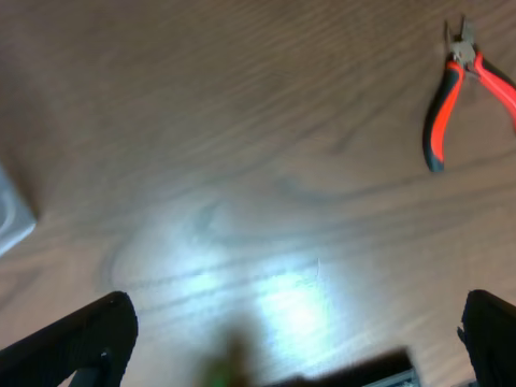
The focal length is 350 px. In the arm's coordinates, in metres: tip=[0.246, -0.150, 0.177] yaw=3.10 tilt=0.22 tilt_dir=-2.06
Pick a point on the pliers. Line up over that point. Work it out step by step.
Pliers: at (466, 60)
Going straight down, the gripper lands at: (270, 181)
Offset right in the picture ≈ 0.142 m
Offset up in the picture ≈ 0.092 m
Picture right, in the arm's axes = (cos(yaw), sin(yaw)) = (cos(3.10), sin(3.10)) = (-0.999, 0.042)
Picture up, in the arm's axes = (-sin(yaw), cos(yaw)) = (-0.042, -0.999)
Move = offset right * picture right + offset up * picture up = 0.142 * (-0.999, 0.042) + 0.092 * (-0.042, -0.999) = (-0.146, -0.086) m
Target = tip + move = (0.246, -0.150) + (-0.146, -0.086) = (0.100, -0.236) m
Distance to move = sqrt((-0.146)^2 + (-0.086)^2) = 0.169 m
Lined up to begin with (within 0.02 m)? 0.169 >= 0.02, so no
